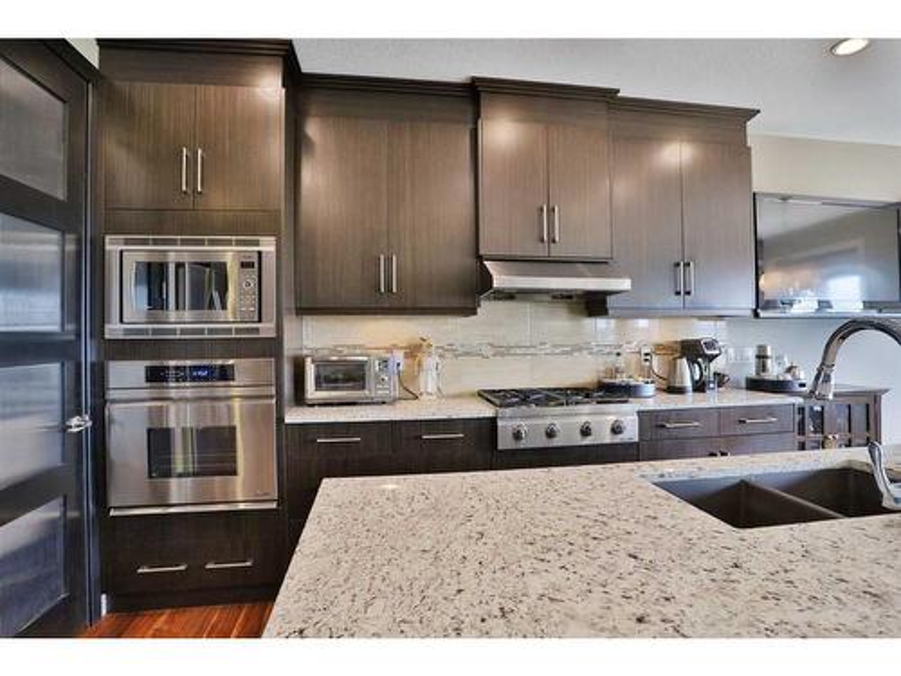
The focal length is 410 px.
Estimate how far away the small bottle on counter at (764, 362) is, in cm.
263.1
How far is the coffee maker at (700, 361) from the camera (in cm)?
253.3
